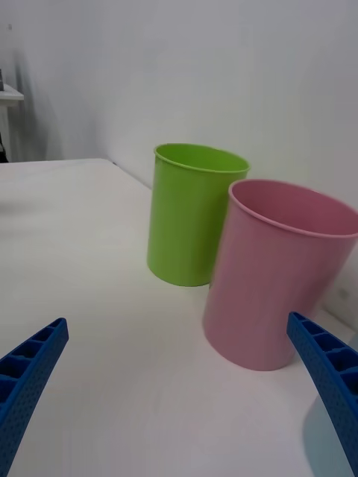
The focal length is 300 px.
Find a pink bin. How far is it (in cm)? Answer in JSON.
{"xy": [272, 250], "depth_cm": 31.0}
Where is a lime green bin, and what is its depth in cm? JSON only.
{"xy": [189, 199], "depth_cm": 44.9}
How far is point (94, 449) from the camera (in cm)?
29.2
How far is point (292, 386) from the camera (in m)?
0.387
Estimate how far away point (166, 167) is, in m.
0.444
